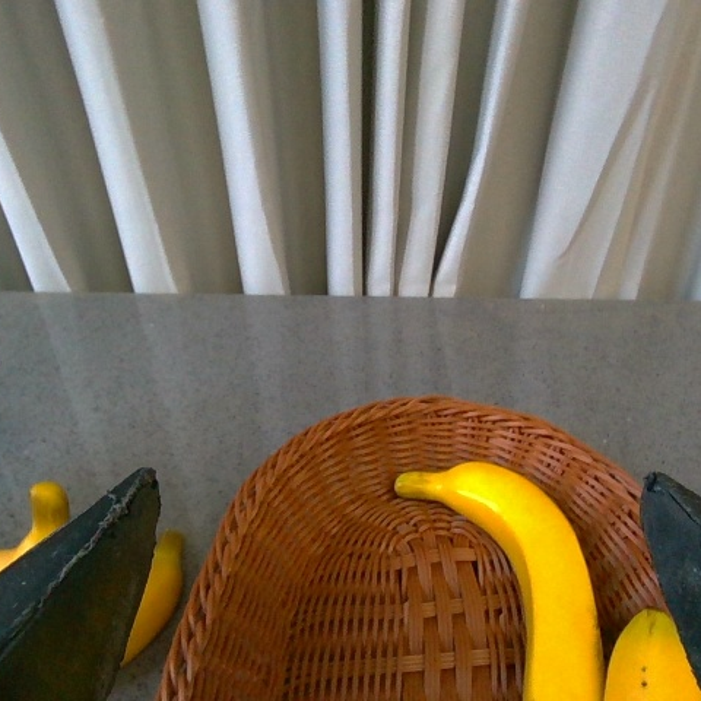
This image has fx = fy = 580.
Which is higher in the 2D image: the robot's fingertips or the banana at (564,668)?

The robot's fingertips are higher in the 2D image.

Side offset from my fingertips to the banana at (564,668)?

Just about 85 mm right.

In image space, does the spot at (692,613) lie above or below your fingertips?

In the shot, the spot at (692,613) is below the fingertips.

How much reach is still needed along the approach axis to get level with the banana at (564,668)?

Approx. 75 mm.

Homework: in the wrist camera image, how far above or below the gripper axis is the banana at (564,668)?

Offset is 176 mm down.

